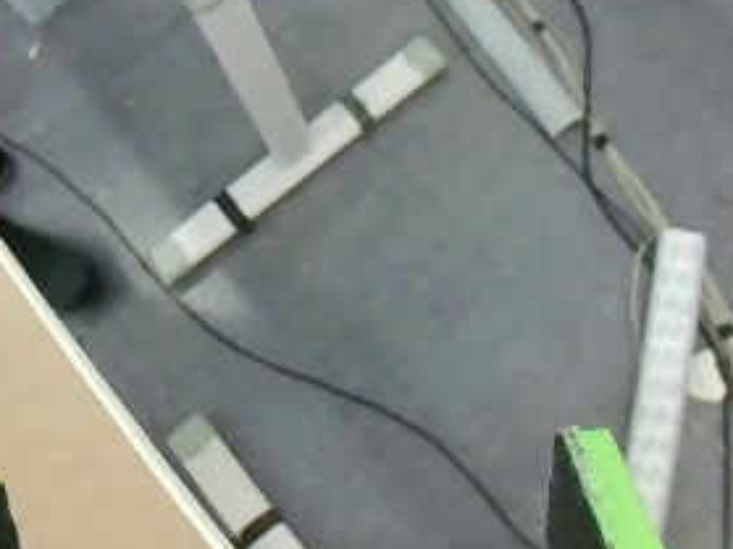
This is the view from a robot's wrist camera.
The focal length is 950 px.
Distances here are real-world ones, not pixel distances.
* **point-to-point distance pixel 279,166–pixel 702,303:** 0.6 m
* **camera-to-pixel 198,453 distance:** 1.3 m
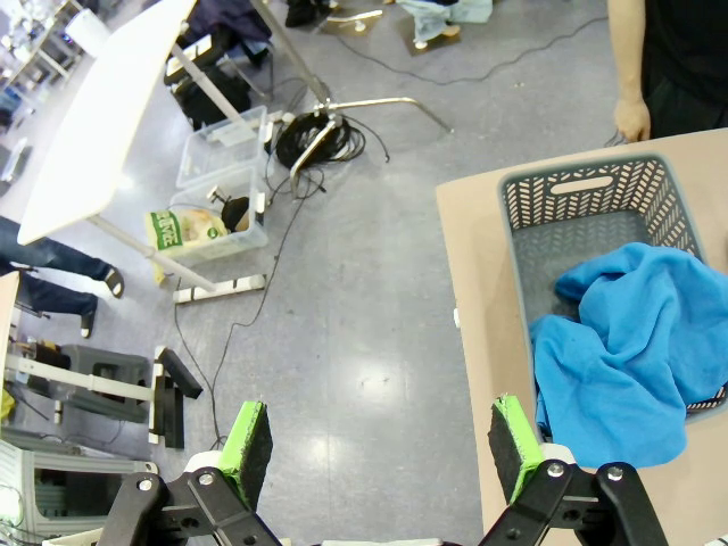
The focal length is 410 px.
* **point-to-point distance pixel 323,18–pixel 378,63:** 0.7 m
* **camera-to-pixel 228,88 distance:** 2.0 m
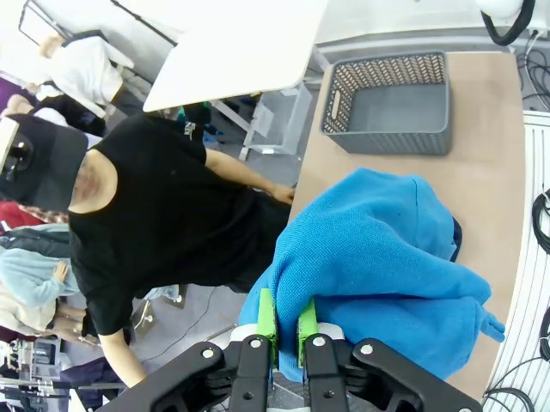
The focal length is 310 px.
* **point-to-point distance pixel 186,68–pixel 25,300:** 1.6 m
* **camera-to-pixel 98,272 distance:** 0.6 m
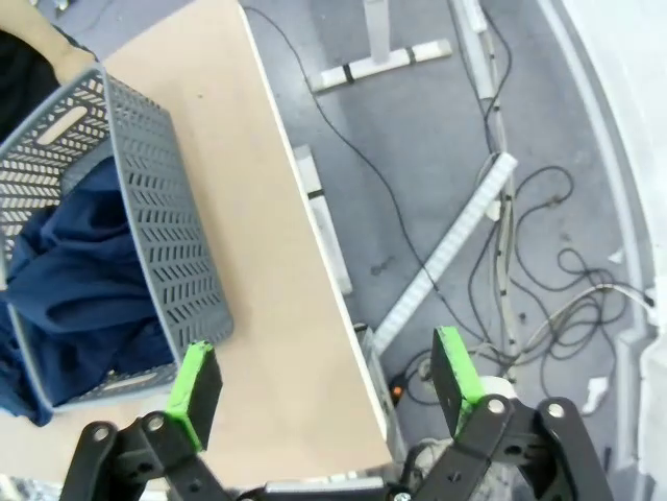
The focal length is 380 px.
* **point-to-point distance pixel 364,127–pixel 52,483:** 1.3 m
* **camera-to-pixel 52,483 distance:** 0.5 m
